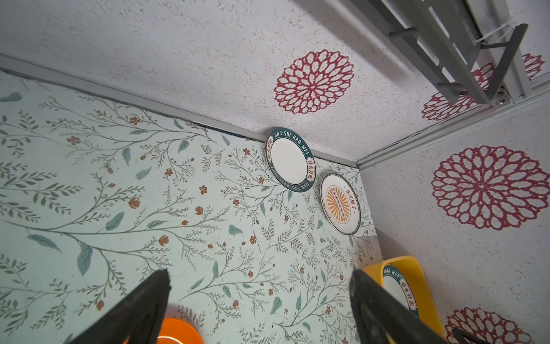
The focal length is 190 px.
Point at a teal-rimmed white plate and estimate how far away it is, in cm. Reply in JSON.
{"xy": [289, 155], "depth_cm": 55.3}
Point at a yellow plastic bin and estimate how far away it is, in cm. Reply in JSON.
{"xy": [405, 263], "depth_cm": 58.3}
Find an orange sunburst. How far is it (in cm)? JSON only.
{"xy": [337, 199], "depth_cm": 59.9}
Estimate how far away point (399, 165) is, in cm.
69.0
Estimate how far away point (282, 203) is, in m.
0.482
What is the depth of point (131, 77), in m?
0.367
